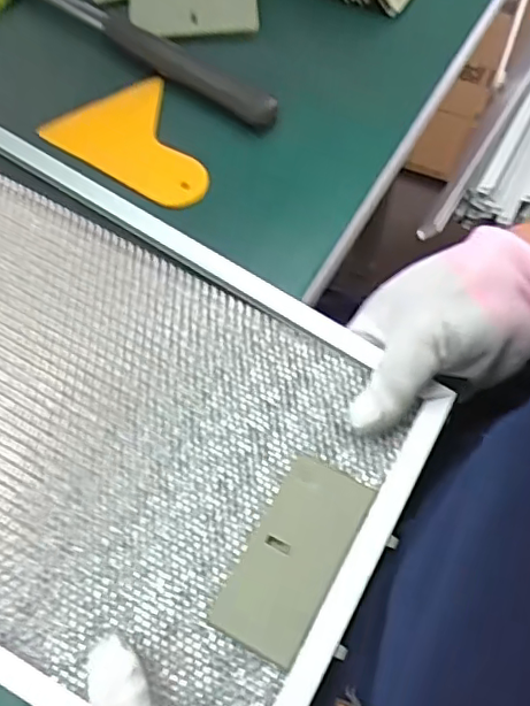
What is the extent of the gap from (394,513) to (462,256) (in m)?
0.123

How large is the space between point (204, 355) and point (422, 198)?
1.058 metres

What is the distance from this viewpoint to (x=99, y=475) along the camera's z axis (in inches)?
12.39

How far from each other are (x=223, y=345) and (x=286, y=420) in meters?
0.051

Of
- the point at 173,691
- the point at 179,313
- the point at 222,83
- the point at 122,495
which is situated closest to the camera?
the point at 173,691

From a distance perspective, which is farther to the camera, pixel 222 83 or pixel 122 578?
pixel 222 83

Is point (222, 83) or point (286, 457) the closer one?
point (286, 457)

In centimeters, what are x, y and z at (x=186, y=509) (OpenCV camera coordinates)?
(-3.7, 7.4, 31.0)

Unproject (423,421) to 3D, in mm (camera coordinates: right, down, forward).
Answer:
(77, 33, 318)

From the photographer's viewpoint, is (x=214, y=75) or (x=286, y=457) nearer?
(x=286, y=457)

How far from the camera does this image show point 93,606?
0.292 metres

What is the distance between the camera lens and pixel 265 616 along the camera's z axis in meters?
0.283

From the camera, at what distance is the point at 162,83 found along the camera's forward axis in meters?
0.428

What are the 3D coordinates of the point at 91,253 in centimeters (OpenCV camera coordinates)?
(-9.2, -5.3, 35.3)

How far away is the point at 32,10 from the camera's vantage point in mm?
463

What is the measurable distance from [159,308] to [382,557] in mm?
164

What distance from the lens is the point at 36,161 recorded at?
1.295 ft

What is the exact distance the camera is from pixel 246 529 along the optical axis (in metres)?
0.304

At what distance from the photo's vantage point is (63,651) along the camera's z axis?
282 mm

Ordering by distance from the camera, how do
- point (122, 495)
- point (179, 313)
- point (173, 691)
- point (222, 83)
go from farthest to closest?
point (222, 83) > point (179, 313) > point (122, 495) > point (173, 691)

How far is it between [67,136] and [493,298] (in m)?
0.280

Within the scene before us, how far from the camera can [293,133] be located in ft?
1.662

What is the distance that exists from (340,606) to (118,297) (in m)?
0.186
